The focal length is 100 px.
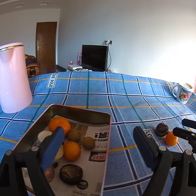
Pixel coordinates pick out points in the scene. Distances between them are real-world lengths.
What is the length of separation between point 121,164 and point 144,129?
12.4cm

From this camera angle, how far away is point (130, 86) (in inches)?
17.21

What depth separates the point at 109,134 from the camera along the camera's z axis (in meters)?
0.169

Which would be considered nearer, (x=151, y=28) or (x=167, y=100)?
(x=167, y=100)

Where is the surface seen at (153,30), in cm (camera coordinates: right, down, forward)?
(72.7, -89.1, 96.2)

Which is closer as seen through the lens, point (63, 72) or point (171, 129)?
point (171, 129)

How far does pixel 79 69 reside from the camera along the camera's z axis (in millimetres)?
1977

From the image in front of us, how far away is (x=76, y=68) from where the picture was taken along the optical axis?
2.053m

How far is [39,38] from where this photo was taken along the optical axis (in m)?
3.050

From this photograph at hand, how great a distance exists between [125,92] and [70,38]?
3038 millimetres

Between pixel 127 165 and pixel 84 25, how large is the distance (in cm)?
267.0

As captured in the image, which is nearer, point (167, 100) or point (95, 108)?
point (95, 108)

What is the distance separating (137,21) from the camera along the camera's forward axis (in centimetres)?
107.8

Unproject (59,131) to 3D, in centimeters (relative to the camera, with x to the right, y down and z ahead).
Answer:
(-4.0, 3.5, 9.7)

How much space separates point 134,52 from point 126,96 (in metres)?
1.211

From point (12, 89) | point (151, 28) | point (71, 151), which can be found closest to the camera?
point (71, 151)

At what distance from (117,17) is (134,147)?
6.058 ft

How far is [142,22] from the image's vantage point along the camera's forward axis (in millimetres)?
1029

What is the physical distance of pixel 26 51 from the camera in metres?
2.903

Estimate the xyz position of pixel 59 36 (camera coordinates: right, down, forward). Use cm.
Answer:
(-155.9, -247.8, 335.4)

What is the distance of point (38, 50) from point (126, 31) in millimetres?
3560

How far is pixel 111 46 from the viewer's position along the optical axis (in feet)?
5.279

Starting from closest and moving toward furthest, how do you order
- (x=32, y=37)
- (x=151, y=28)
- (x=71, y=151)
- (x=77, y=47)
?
(x=71, y=151)
(x=151, y=28)
(x=77, y=47)
(x=32, y=37)
